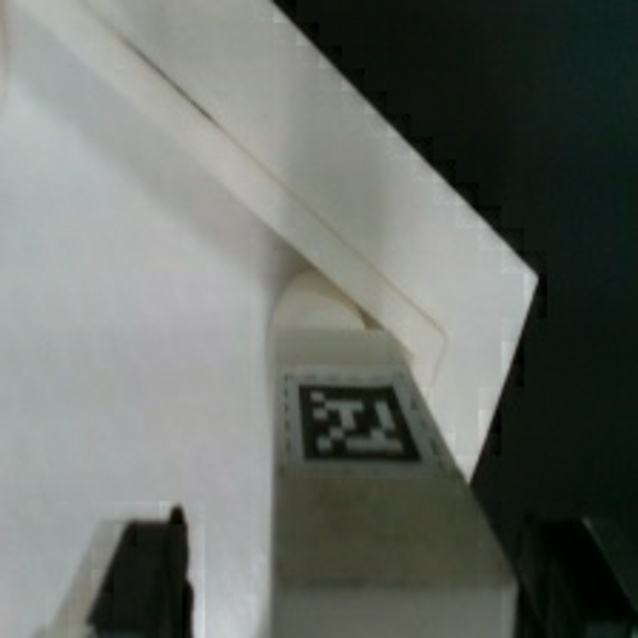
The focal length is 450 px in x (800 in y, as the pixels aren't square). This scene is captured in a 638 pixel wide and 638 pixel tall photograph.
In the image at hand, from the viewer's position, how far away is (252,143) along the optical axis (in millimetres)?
113

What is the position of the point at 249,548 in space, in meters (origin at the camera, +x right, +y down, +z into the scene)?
(-0.026, 0.047, 0.160)

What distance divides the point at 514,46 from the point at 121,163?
124 mm

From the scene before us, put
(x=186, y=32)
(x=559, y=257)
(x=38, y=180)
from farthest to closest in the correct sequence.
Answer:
(x=559, y=257)
(x=38, y=180)
(x=186, y=32)

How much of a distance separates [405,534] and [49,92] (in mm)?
121

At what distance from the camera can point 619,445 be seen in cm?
18.0

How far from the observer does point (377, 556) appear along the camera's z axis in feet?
0.207

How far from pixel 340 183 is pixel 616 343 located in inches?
4.81

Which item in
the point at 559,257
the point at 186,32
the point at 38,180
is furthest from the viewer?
the point at 559,257

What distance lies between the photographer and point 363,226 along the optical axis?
4.75 inches

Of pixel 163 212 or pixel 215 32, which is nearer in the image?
pixel 215 32

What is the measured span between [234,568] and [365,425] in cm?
9.2

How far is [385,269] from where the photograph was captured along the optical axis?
0.406 feet

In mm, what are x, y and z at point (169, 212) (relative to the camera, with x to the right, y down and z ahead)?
(-47, -18, 138)

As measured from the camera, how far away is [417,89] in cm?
14.4

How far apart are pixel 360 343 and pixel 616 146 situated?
0.355 feet

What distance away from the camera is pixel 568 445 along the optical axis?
17.6 cm

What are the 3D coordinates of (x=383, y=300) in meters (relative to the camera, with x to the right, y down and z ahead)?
(0.017, -0.002, 0.125)

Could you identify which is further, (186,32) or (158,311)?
(158,311)

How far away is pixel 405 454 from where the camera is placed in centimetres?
8.2

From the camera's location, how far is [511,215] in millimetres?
156

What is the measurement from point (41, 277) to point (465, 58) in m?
0.137

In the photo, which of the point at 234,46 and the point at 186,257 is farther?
the point at 186,257
